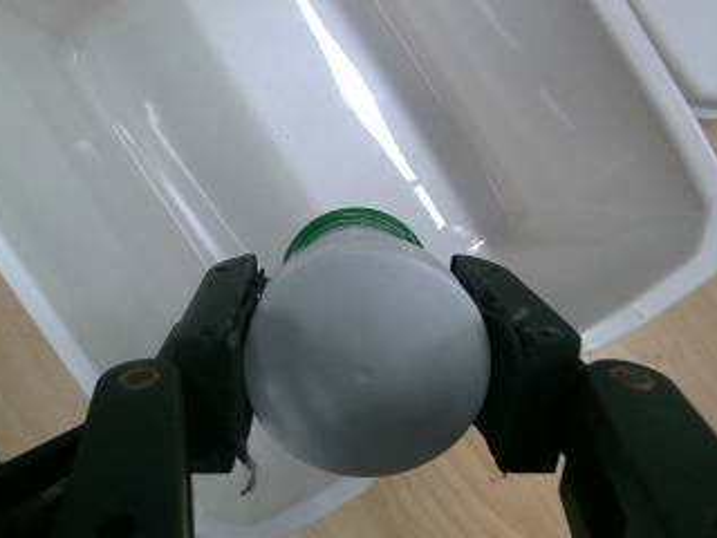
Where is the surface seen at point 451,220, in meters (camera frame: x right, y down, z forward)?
(0.047, -0.025, 0.257)

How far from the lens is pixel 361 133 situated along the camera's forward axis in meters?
0.251

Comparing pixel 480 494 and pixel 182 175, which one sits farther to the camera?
pixel 480 494

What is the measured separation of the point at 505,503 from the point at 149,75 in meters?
0.301

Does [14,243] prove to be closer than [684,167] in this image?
Yes

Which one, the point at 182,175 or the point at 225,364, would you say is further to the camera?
the point at 182,175

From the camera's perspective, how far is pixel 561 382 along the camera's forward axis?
75mm

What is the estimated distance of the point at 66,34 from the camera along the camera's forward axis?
23.6cm

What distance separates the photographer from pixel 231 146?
0.817 feet

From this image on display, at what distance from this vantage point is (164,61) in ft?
0.795

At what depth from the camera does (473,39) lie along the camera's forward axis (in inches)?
8.91

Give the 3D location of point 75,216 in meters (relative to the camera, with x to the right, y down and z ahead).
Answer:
(-0.107, -0.020, 0.174)

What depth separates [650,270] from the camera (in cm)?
14.7

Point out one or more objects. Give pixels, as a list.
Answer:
- bottle (364, 346)

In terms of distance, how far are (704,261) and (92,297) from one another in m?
0.184

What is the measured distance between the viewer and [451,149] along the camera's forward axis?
0.254 meters

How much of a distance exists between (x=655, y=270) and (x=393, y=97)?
5.97 inches

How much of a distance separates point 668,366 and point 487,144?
152mm
